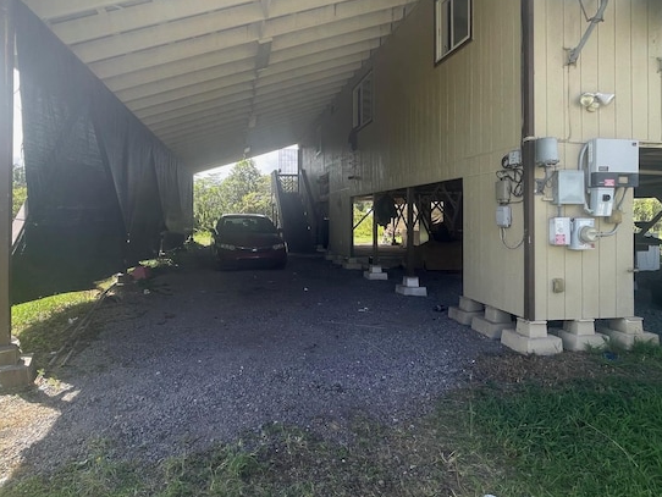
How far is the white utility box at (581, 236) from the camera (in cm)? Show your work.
Edges: (582, 217), (582, 250)
Physical size ≈ 31.3 cm
Size in the image = 250 - 217 = 33 px
Focal length ≈ 440 px
Distance = focal length * physical size / size in the image = 440 * 31.3 / 33 = 417.3 cm
